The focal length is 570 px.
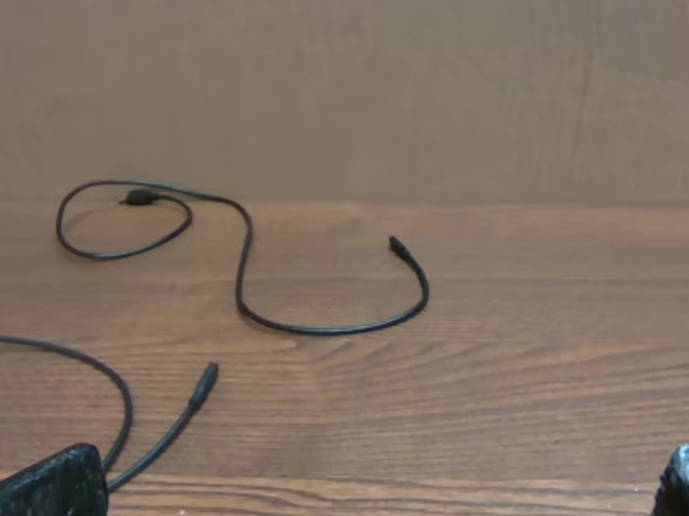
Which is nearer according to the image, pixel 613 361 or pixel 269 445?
pixel 269 445

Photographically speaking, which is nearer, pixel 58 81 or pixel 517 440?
pixel 517 440

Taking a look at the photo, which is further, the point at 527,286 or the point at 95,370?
the point at 527,286

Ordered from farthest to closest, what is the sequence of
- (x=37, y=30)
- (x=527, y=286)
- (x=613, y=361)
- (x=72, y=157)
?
(x=72, y=157)
(x=37, y=30)
(x=527, y=286)
(x=613, y=361)

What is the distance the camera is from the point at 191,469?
307 mm

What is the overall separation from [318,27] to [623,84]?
30.1cm

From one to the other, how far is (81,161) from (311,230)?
27.5 centimetres

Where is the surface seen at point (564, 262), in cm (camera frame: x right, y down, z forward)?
(19.3, 0.4, 48.4)

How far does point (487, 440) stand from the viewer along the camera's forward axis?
0.31m

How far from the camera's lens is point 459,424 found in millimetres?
324

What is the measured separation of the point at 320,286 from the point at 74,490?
38.1 cm

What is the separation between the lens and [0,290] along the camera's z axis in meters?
0.49

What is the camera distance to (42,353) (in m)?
0.41

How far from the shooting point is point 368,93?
0.57m

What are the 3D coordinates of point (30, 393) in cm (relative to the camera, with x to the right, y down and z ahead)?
(-19.9, 8.6, 37.2)

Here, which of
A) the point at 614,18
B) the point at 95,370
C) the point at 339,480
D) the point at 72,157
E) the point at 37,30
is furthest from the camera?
the point at 72,157

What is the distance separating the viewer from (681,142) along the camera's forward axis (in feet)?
1.83

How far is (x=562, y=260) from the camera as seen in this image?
487 mm

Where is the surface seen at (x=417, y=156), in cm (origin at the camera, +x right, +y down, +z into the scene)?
(7.8, -10.6, 59.5)

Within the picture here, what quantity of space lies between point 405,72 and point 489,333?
0.29 meters

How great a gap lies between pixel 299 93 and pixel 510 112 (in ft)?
0.70

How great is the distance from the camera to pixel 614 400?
0.33 m

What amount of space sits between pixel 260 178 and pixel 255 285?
18.5 cm
